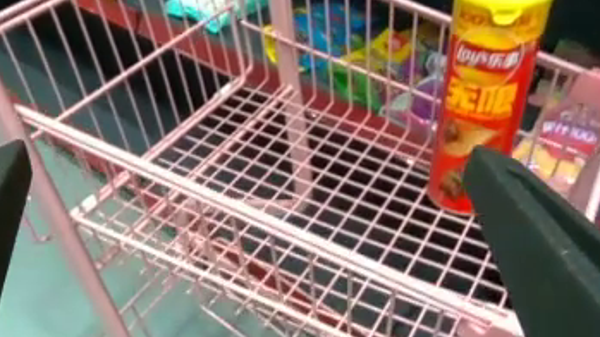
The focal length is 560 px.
Find which of the point at (573, 303) and the point at (492, 128) lies farther from the camera.
Answer:
It's the point at (492, 128).
Tell me the distance from the camera to the point at (226, 59).
Answer:
Approximately 867 mm.
how far past the point at (483, 177) is the point at (483, 117), depth-wise
Answer:
347 mm farther.
Along the viewing direction, how far away is the point at (506, 79)?
Answer:
The depth is 448 mm.
How far off is the point at (573, 303) from the point at (394, 50)?
Answer:
The distance is about 806 mm.
please estimate depth for the point at (394, 50)
Answer:
Looks like 872 mm.
